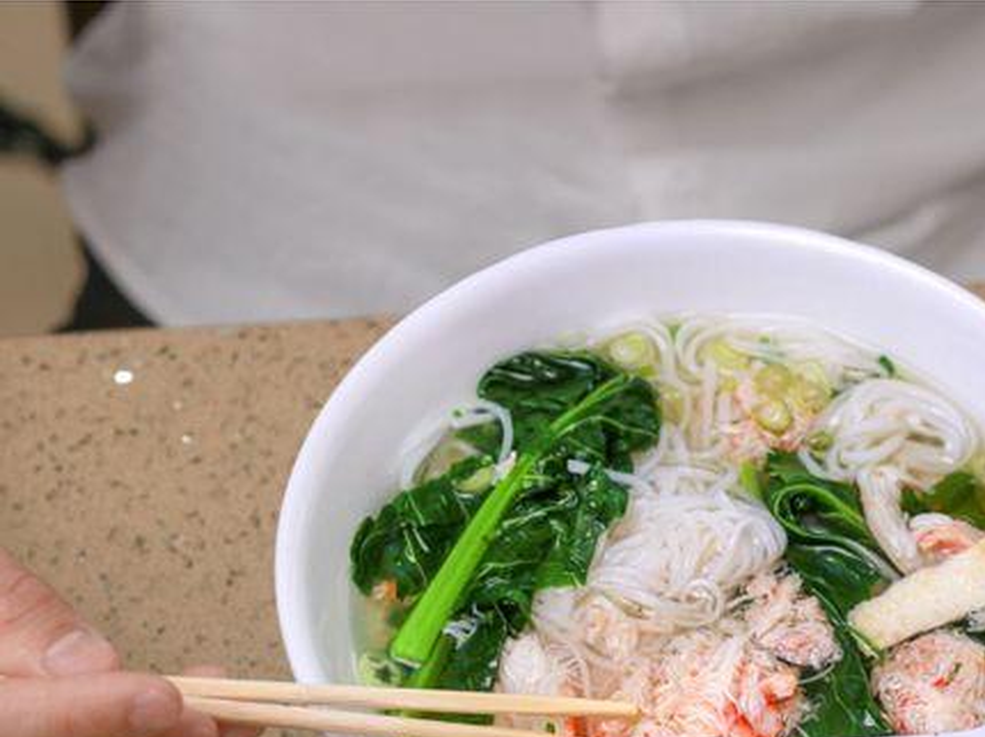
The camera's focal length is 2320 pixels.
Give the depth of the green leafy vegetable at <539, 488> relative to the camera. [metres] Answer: 0.642
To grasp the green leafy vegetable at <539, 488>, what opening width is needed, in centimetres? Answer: 5.0
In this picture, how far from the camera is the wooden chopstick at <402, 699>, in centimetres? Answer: 56.5
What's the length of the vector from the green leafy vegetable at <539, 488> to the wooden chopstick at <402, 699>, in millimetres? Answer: 96
